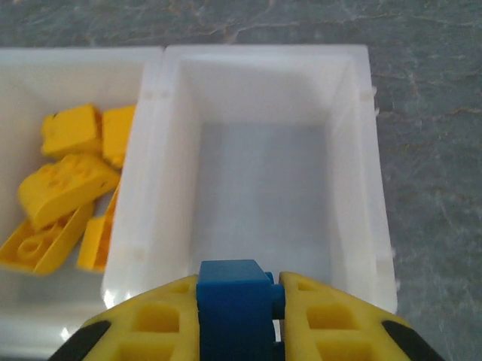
A string stretched from the yellow lego located at x=62, y=186 to the yellow brick located at x=116, y=119 would measure 0.059 meters.
Between the yellow lego located at x=62, y=186 and the small blue plastic toy brick located at x=239, y=301, the one more in the foreground is the small blue plastic toy brick.
In reality, the yellow lego located at x=62, y=186 is 0.034 meters wide.
Looking through the camera, the yellow brick located at x=116, y=119 is about 0.215 meters away.
